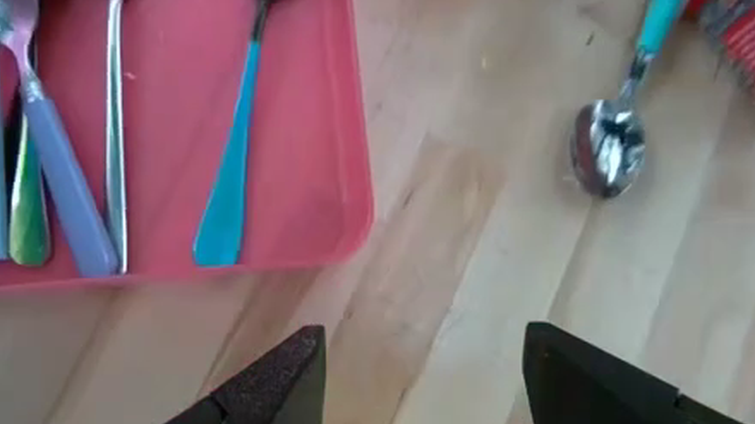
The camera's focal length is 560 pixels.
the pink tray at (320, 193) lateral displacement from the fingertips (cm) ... left 3.7
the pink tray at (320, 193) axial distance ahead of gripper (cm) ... 16.1
